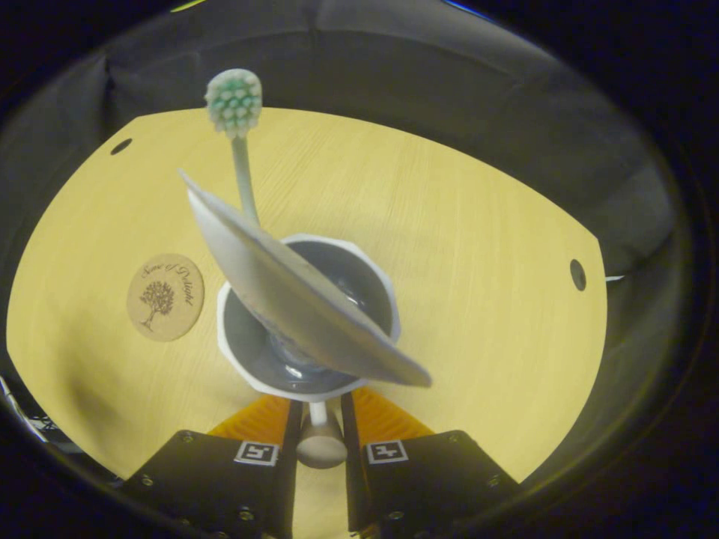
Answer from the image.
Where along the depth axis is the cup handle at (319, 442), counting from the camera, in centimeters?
7.4 cm
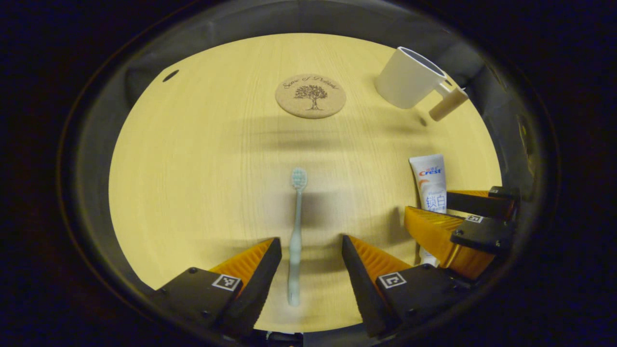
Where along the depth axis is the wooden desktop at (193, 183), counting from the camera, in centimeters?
13.8 cm
